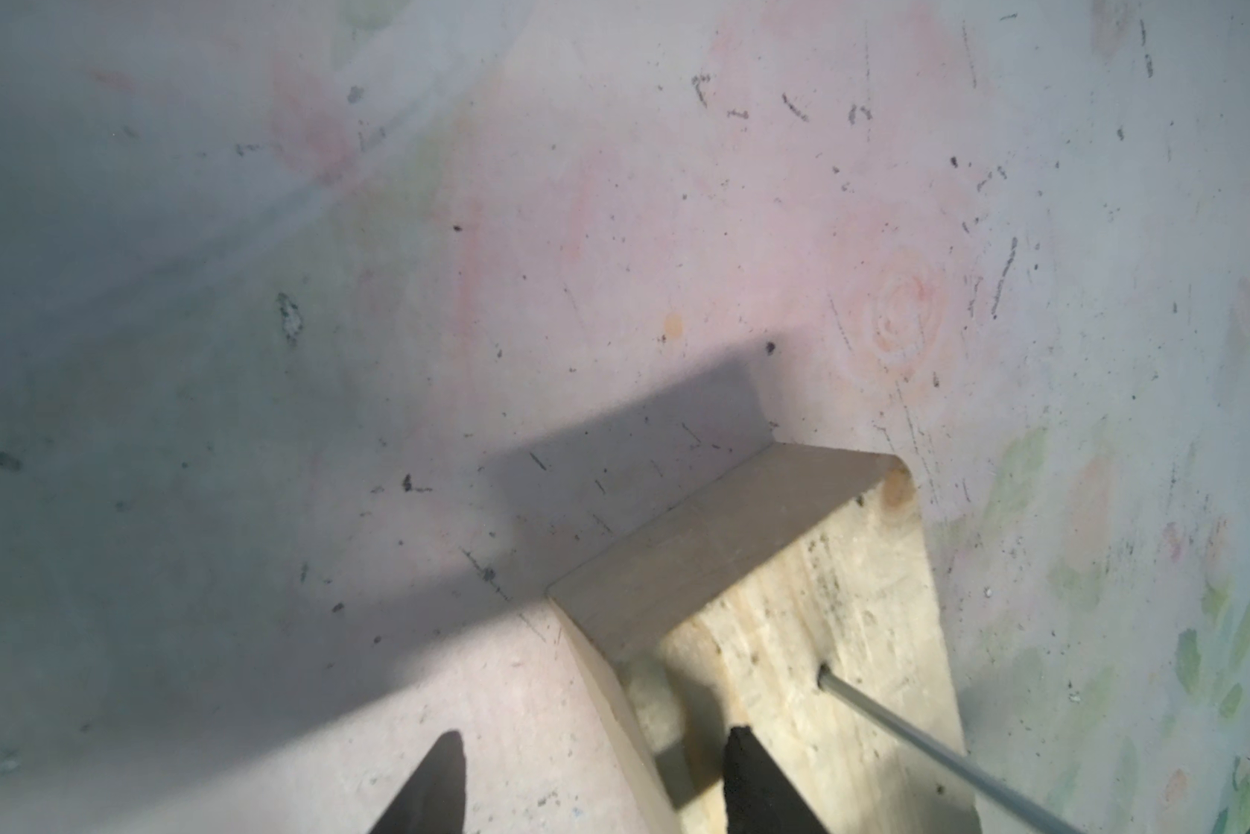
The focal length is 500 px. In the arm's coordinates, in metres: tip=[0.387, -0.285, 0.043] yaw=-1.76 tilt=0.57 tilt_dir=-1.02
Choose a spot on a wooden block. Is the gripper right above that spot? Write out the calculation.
Wooden block: at (774, 579)
Where the gripper would land: (542, 667)
Offset right in the image ~ 0.033 m
Offset up in the image ~ 0.028 m
Image right, in the arm's axes = (cos(yaw), sin(yaw)) = (cos(-1.76), sin(-1.76)) = (-0.188, -0.982)
Image up, in the arm's axes = (-sin(yaw), cos(yaw)) = (0.982, -0.188)
Move = offset right * image right + offset up * image up = 0.033 * (-0.188, -0.982) + 0.028 * (0.982, -0.188) = (0.021, -0.038) m
Target = tip + move = (0.387, -0.285) + (0.021, -0.038) = (0.408, -0.323) m
Length of the move = sqrt(0.021**2 + (-0.038)**2) = 0.043 m
Lined up (within 0.02 m)? 0.043 >= 0.02, so no
